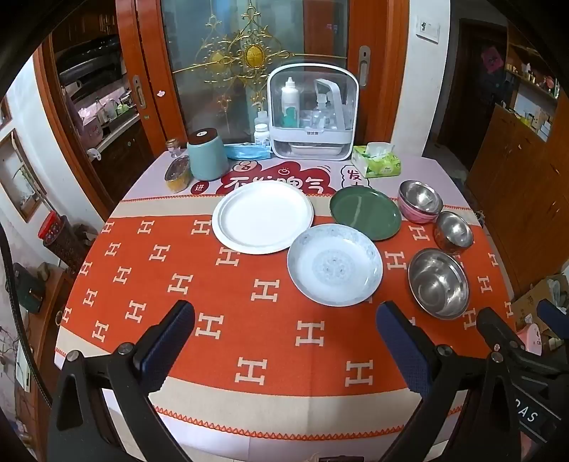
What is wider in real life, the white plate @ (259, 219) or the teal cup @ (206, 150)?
The white plate
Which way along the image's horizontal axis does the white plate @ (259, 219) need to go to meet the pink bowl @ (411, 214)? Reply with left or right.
Right
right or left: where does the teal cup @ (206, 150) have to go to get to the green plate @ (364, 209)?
Right
